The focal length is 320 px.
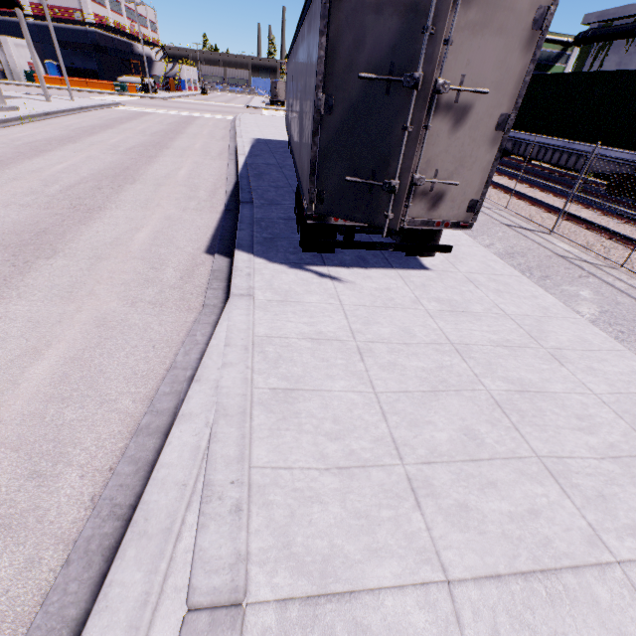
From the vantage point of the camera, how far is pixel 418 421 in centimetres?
301

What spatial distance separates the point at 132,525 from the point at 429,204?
5097 mm

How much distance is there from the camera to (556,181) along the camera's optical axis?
1448 centimetres

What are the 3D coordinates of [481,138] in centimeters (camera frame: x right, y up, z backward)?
(226, 248, -439)

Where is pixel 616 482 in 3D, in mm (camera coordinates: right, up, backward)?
(2515, -1385, -2678)

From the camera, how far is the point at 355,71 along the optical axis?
3.67 m

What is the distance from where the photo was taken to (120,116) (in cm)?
2338

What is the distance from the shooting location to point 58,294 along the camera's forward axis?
4.63m

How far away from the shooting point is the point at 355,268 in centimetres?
559

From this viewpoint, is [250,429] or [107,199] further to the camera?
[107,199]

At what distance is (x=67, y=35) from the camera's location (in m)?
48.1

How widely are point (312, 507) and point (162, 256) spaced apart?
5211 mm

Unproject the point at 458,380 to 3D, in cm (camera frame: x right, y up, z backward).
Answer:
(156, -69, -352)

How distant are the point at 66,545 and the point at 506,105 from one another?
252 inches

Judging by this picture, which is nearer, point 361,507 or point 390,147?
point 361,507

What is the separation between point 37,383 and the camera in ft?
10.9

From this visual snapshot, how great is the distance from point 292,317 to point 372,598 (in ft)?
9.65

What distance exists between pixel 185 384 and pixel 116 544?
147 centimetres

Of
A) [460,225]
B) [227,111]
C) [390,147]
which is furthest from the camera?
[227,111]

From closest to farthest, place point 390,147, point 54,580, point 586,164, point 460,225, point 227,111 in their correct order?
point 54,580 → point 390,147 → point 460,225 → point 586,164 → point 227,111

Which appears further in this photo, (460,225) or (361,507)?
(460,225)

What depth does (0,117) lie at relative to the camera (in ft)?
52.5

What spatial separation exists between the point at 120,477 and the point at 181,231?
5612mm
